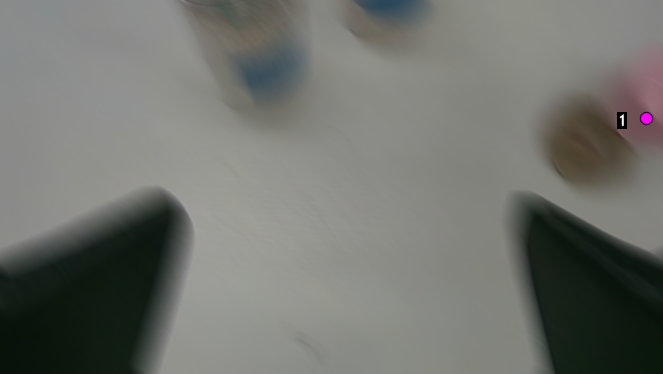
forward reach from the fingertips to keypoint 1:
0.109 meters
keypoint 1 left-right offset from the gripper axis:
right by 0.143 meters
